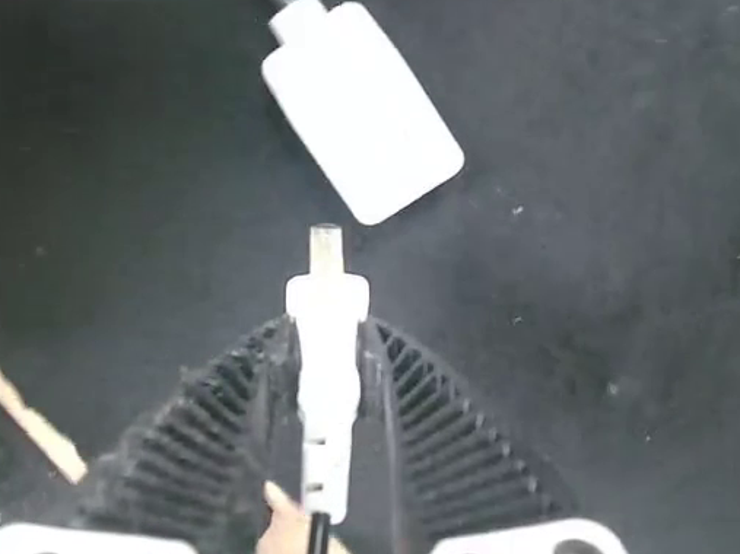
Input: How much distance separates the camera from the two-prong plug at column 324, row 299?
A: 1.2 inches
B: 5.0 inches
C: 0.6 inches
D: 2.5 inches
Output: B
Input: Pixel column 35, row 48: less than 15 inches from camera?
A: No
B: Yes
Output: B
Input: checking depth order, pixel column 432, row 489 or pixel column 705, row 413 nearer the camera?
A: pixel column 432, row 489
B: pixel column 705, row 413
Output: A
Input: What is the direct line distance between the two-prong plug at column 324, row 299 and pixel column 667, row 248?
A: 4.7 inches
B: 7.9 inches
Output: A
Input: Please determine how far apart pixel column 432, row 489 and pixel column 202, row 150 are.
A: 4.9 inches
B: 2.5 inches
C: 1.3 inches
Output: A
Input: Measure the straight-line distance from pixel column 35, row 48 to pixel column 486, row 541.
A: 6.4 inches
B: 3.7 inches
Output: A
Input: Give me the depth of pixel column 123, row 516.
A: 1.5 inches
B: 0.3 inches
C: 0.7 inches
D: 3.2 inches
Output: D
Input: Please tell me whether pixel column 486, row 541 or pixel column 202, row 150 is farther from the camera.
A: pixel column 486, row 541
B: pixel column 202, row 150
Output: B
